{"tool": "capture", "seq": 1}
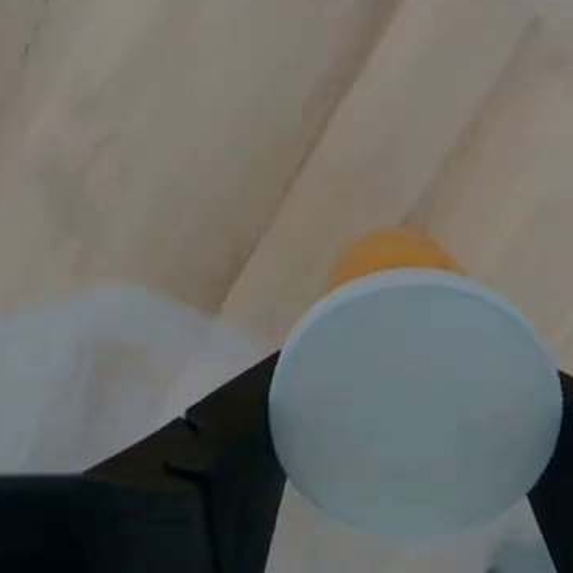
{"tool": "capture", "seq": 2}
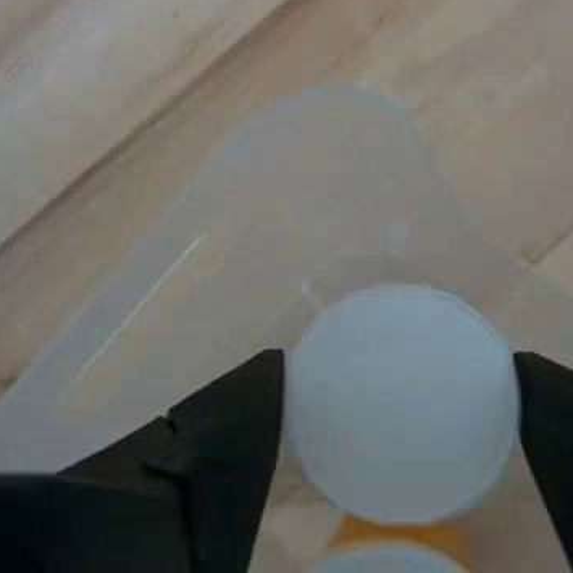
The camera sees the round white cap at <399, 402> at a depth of 9 cm.
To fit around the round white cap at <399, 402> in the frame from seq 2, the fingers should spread 4 cm.
